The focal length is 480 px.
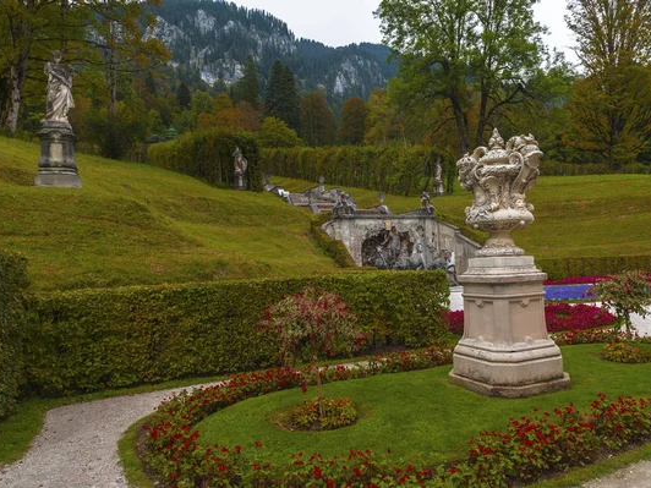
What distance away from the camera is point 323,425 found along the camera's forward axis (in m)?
6.41

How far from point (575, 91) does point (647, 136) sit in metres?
12.4

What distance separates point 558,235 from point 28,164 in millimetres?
30646

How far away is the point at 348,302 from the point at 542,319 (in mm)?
5072

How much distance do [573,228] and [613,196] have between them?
6326 millimetres

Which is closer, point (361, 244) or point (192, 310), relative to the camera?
point (192, 310)

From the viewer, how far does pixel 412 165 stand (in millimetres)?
44319

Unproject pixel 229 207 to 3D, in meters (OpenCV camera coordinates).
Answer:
(-5.40, -2.07, 27.48)

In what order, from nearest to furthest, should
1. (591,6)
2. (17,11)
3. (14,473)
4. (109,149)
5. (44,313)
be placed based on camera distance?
(14,473)
(44,313)
(17,11)
(109,149)
(591,6)

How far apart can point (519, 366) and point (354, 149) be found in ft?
159

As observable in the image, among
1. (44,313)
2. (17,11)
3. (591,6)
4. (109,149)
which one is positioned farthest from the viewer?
(591,6)

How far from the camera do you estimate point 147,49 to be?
31.8m

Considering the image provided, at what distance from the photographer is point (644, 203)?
3352 centimetres

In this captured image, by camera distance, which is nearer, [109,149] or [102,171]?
[102,171]

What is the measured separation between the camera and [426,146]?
1853 inches

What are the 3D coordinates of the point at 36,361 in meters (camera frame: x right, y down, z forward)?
(-5.29, 2.15, 9.04)

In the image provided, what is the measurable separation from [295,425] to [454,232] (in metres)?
23.3

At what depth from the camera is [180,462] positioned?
5455mm

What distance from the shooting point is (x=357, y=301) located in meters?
11.8

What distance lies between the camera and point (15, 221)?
50.4 ft

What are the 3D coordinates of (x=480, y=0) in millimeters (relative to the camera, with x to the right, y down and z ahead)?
(12486, -19629, 38637)

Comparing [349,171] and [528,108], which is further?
[349,171]

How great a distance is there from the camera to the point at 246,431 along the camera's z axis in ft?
21.1
